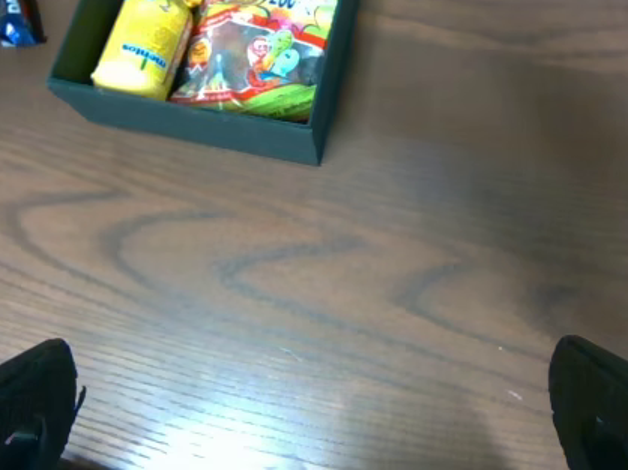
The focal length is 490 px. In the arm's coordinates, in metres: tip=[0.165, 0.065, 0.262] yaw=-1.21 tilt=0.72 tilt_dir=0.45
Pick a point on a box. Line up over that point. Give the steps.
Box: pixel (265, 137)
Spot straight below the gripper: (336, 351)
Error right in the image ~ -0.049 m
Error up in the image ~ 0.149 m
Image right, in the arm's axes = (cos(yaw), sin(yaw)) = (cos(-1.21), sin(-1.21)) = (0.353, -0.936)
Image up, in the arm's axes = (-sin(yaw), cos(yaw)) = (0.936, 0.353)
Move = error right * image right + error up * image up = -0.049 * (0.353, -0.936) + 0.149 * (0.936, 0.353) = (0.122, 0.098) m
New position = tip + move = (0.165, 0.065) + (0.122, 0.098) = (0.287, 0.163) m
Distance to move = sqrt(0.122**2 + 0.098**2) = 0.156 m
Lined up to begin with (within 0.02 m)? 0.156 >= 0.02, so no
